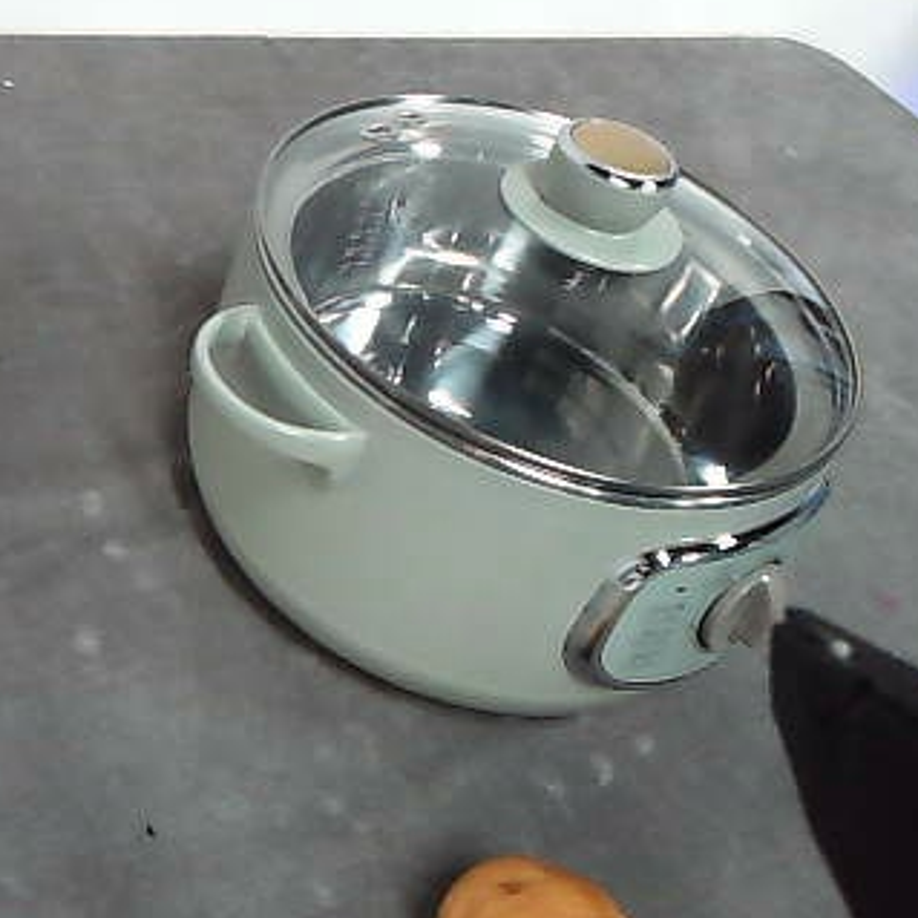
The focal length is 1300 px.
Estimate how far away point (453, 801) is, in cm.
47.5
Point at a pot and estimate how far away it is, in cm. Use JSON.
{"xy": [528, 401], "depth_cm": 59.0}
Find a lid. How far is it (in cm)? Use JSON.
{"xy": [623, 364], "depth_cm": 59.9}
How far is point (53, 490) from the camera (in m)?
0.533
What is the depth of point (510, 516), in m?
0.416
